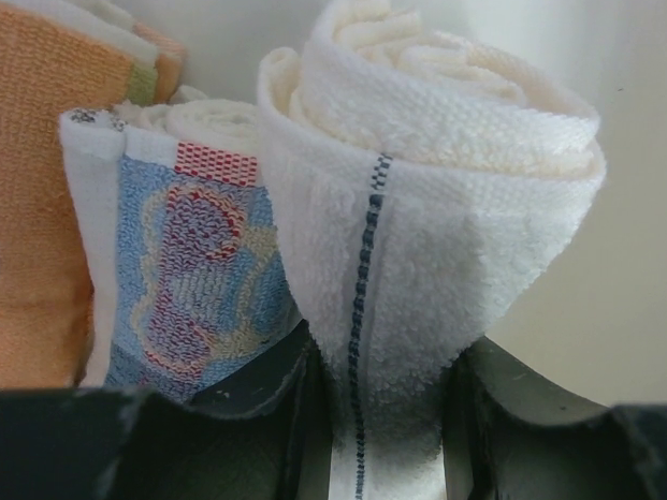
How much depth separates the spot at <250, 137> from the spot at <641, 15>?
2.9 centimetres
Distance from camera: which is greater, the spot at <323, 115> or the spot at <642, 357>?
the spot at <642, 357>
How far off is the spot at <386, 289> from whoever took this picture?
8.7 centimetres
